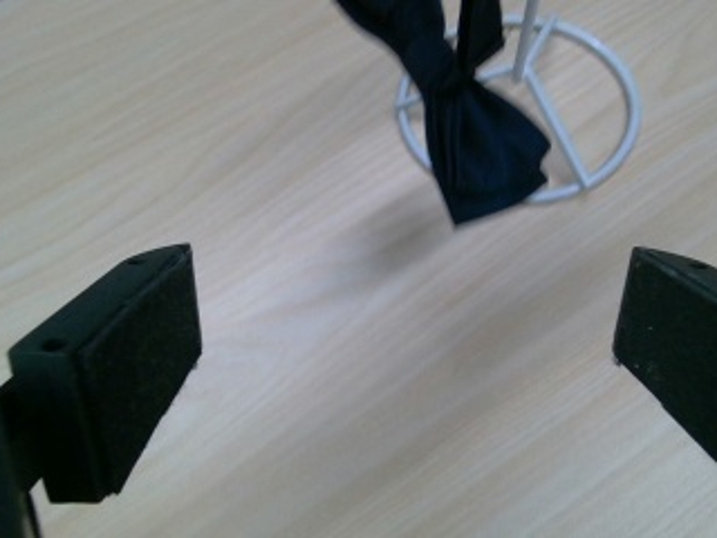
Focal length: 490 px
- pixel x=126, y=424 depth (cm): 7.4
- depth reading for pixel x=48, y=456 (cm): 6.7
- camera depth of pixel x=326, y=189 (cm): 27.6
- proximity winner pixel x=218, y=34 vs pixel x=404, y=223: pixel x=404, y=223
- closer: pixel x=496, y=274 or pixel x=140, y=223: pixel x=496, y=274
